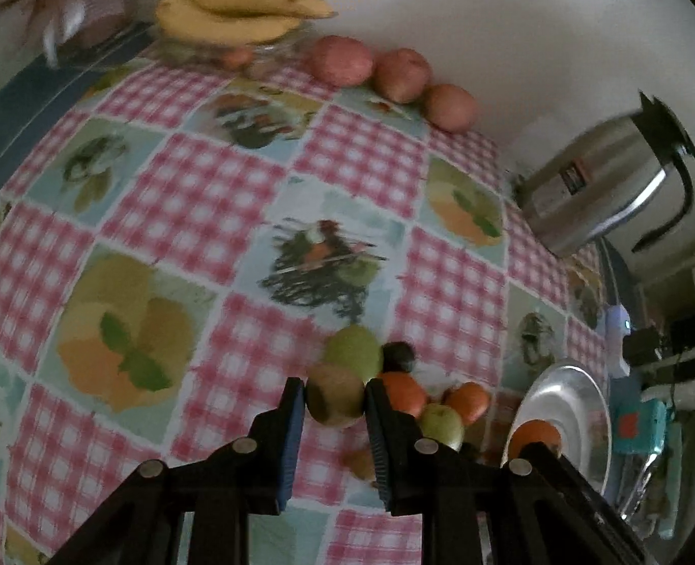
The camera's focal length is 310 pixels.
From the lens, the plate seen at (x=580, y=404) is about 0.280 m away.
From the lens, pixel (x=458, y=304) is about 0.273 m away.
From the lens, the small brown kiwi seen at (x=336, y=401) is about 0.109 m away.
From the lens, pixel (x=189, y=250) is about 0.210 m away.
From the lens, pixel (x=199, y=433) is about 0.168 m away.
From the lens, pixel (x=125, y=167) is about 0.214 m away.
